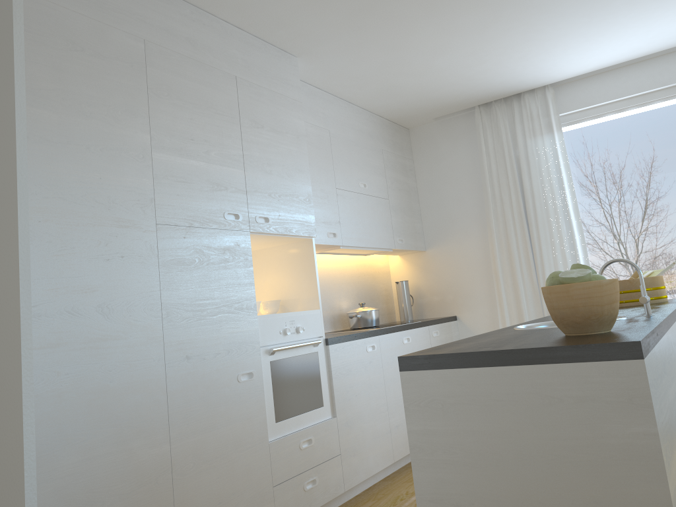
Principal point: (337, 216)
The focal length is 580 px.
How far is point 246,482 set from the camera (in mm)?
2669

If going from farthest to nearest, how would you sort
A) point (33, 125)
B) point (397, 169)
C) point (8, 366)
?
point (397, 169)
point (33, 125)
point (8, 366)

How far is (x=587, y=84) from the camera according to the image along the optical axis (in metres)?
4.64

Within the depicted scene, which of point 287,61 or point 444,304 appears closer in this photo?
point 287,61

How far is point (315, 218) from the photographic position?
3.89 m

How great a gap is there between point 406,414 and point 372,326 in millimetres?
2950

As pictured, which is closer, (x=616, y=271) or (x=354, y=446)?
(x=354, y=446)

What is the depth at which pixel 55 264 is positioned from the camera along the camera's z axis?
6.86 feet

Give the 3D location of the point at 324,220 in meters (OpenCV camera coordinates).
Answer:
(-0.09, 0.03, 3.98)

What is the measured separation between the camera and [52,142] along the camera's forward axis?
7.12ft

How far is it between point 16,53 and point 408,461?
150 inches

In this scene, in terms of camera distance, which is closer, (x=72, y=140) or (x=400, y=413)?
(x=72, y=140)

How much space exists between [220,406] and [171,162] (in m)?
1.12

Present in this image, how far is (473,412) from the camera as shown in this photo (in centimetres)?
147

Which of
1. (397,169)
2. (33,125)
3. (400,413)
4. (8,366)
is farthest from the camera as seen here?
(397,169)

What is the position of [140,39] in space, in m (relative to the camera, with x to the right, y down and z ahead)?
(-0.89, -0.80, 2.63)

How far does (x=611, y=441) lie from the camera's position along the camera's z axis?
1.29 m

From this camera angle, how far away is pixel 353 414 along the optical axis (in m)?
3.49

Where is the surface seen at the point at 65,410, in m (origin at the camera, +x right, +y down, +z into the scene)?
(-0.94, 0.67, 2.02)

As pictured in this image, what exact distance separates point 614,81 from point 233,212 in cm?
328

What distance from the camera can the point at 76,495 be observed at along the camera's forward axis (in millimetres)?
2001

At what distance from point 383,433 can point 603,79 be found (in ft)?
10.4

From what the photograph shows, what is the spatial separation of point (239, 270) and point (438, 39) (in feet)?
6.37
